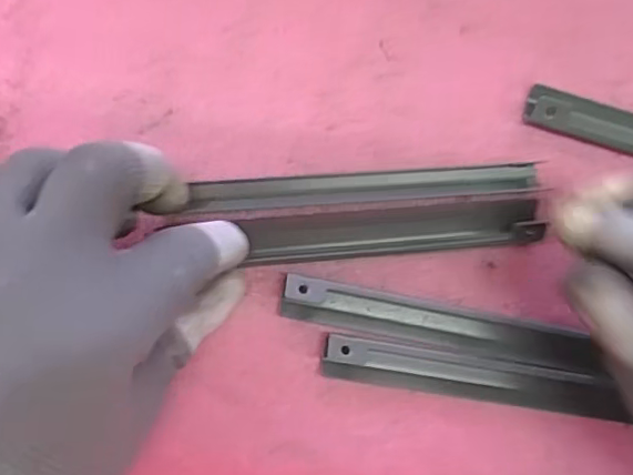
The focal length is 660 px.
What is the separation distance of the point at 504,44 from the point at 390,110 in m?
0.055

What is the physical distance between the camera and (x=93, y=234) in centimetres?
17.5

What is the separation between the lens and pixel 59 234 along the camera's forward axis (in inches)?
6.79

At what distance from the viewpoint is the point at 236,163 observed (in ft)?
0.806

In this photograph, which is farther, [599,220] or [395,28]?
[395,28]

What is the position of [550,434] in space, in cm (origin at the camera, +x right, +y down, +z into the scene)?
(9.4, 7.9, 26.3)

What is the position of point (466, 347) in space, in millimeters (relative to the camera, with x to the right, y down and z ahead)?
(59, 43, 258)

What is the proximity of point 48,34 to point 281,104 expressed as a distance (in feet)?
0.284

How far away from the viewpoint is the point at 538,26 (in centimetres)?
26.6

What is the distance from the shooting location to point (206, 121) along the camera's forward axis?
24.4 cm

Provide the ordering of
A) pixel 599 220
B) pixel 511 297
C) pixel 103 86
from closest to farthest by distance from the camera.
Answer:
pixel 599 220, pixel 103 86, pixel 511 297

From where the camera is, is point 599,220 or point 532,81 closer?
point 599,220

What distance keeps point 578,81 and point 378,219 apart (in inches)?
3.98

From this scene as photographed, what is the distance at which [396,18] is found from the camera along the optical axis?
0.257 meters

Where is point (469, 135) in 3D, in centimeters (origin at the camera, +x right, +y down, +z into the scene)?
(6.0, -4.0, 26.0)

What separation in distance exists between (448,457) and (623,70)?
17.4cm

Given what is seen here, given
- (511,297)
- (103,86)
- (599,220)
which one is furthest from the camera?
(511,297)

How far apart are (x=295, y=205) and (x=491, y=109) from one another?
88mm

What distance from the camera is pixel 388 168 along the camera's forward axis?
256mm

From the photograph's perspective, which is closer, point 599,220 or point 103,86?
point 599,220

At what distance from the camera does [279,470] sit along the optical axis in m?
0.247

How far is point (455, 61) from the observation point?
261 millimetres
